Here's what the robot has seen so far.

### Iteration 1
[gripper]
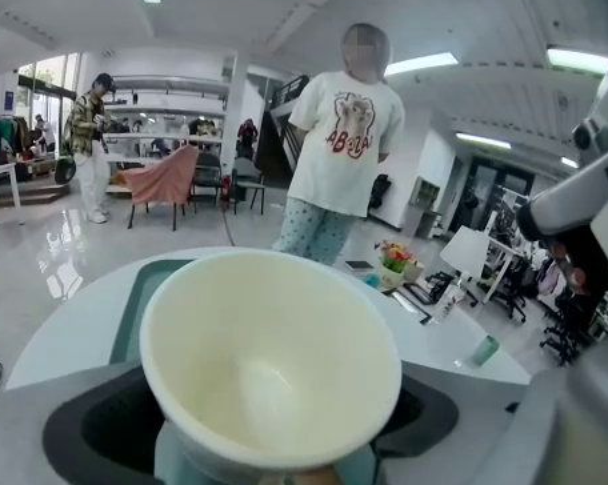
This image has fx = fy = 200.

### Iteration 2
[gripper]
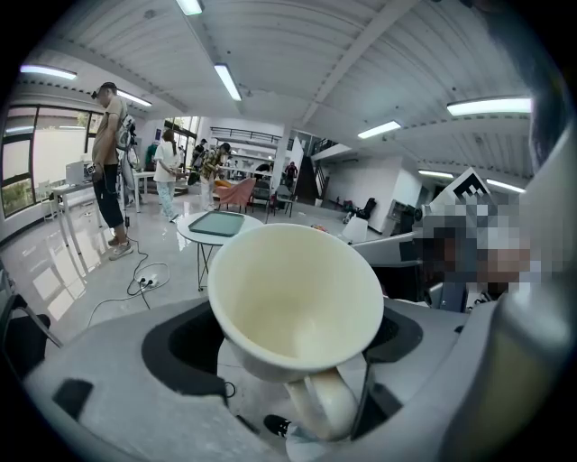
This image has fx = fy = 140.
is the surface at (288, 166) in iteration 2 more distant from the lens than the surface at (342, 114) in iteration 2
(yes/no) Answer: Yes.
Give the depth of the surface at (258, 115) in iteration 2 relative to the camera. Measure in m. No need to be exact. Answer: 3.4 m.
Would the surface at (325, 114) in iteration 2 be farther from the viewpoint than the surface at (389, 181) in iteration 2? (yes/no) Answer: No.
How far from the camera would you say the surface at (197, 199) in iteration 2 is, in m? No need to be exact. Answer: 3.4 m.
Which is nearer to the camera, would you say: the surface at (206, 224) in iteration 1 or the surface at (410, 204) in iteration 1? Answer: The surface at (206, 224) in iteration 1.
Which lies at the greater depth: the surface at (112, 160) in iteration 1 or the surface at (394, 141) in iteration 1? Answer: The surface at (112, 160) in iteration 1.
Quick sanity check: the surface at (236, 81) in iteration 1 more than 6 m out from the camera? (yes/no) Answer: No.
